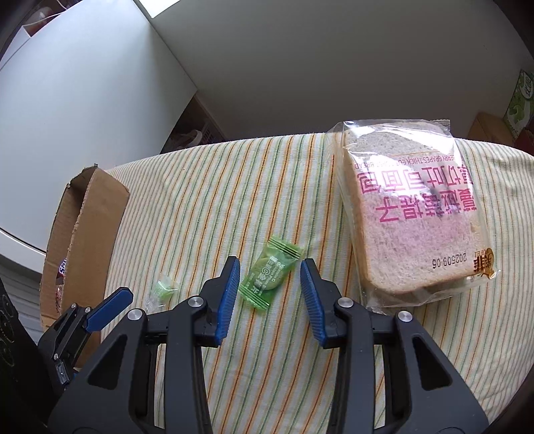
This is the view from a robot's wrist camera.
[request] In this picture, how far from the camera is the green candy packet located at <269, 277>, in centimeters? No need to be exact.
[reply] It's about 12 cm away.
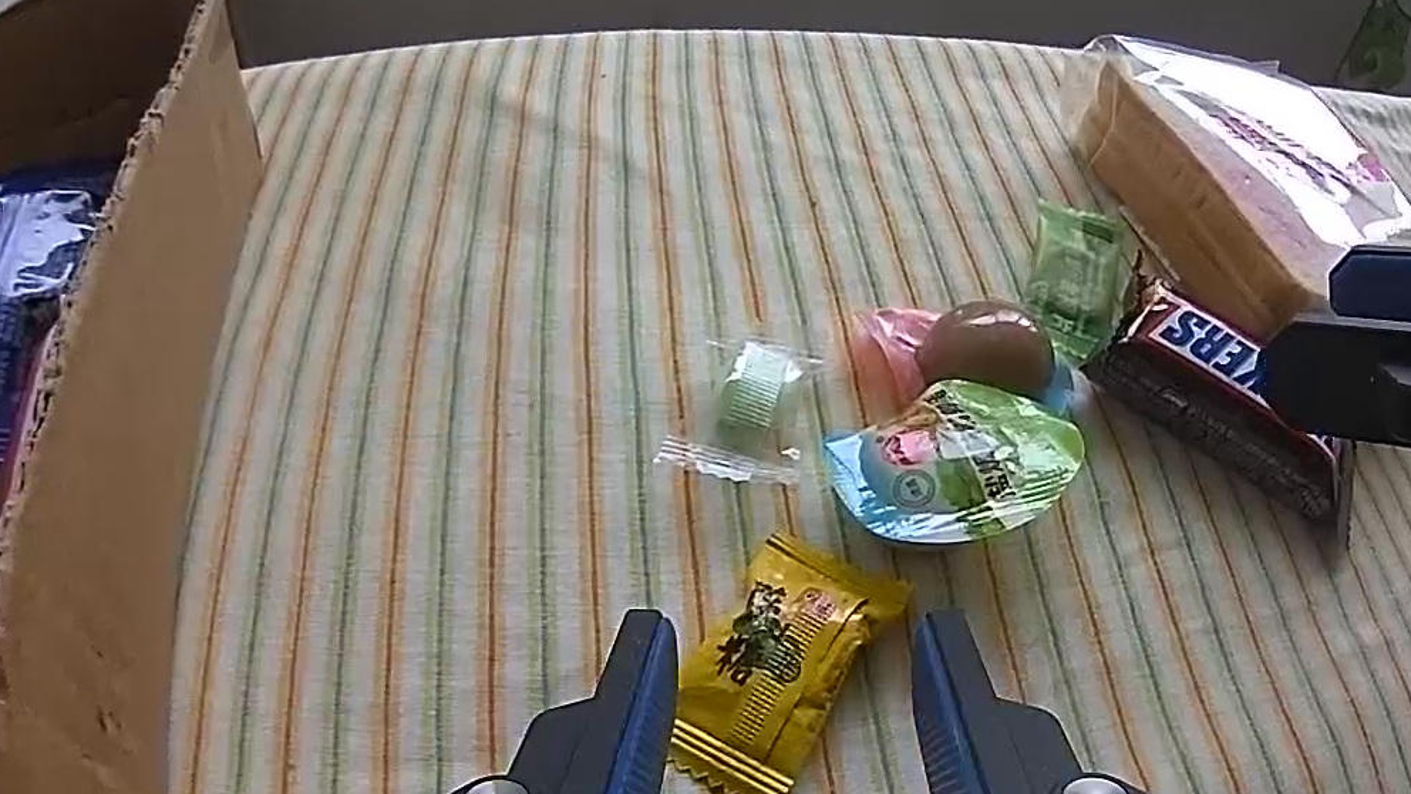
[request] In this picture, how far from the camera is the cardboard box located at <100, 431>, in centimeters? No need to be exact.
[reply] It's about 10 cm away.
